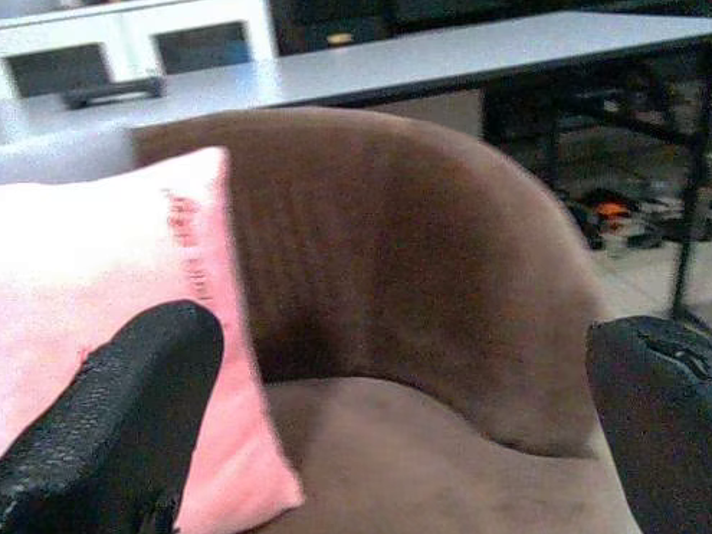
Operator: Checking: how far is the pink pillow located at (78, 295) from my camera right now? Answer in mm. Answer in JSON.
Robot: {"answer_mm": 504}
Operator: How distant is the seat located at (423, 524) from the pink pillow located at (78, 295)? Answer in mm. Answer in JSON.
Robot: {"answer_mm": 396}
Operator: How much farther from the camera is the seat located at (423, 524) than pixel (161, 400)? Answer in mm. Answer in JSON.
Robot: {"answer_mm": 506}
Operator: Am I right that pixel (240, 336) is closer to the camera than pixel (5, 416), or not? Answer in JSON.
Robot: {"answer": false}
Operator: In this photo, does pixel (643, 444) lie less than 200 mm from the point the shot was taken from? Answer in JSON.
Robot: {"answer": true}
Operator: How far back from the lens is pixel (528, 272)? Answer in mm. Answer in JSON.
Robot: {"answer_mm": 631}
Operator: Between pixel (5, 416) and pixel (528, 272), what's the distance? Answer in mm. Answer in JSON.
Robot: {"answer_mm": 520}
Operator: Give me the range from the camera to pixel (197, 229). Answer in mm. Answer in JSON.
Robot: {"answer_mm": 558}
